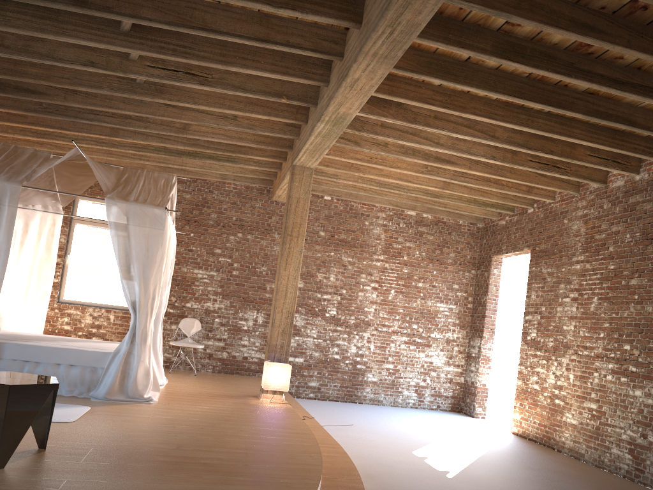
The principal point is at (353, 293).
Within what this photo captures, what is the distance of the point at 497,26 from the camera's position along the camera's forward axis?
456cm

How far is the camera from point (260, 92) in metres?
5.86

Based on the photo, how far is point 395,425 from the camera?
8.44 m

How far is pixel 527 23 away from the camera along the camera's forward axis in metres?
4.08

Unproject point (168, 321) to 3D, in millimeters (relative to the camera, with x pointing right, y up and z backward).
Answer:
(-3154, -466, -9519)

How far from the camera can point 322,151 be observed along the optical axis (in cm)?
678

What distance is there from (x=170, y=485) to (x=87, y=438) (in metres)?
1.24

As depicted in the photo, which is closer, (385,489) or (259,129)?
(385,489)

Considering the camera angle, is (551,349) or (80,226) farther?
(80,226)

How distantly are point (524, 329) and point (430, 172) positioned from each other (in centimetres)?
300

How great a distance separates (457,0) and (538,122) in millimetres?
2501

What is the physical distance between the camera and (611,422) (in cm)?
694

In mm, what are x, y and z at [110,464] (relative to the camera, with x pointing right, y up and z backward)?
(-1559, -1096, -3605)

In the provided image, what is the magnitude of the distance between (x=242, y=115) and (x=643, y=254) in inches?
199

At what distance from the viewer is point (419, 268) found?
422 inches

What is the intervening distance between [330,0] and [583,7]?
1.88 metres

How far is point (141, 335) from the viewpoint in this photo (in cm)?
613

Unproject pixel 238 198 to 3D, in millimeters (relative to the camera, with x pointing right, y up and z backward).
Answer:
(-2052, 1668, -9886)

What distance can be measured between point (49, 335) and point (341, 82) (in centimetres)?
498

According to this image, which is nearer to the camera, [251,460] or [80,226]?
[251,460]

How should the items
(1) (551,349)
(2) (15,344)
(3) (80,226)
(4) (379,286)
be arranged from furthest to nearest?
(4) (379,286), (3) (80,226), (1) (551,349), (2) (15,344)

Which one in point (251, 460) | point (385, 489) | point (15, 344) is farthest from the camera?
point (15, 344)

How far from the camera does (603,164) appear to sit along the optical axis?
6.93m
